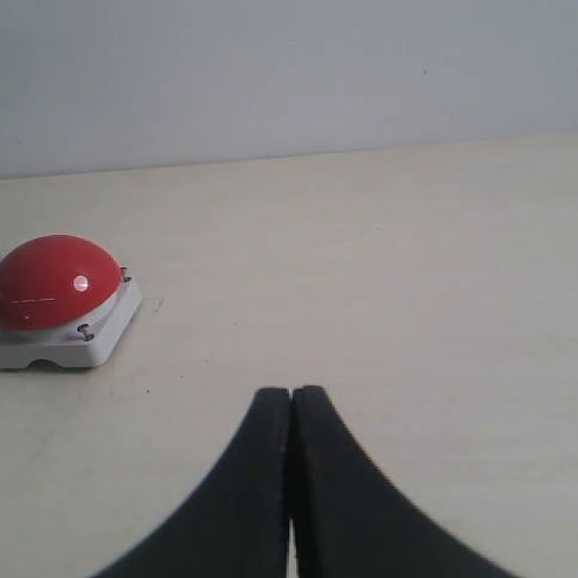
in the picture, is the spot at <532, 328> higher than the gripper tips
Yes
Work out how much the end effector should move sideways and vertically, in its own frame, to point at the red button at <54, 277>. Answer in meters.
Left 0.149 m / down 0.070 m
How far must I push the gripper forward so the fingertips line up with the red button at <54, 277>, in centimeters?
About 26.5 cm
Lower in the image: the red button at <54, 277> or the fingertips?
The fingertips
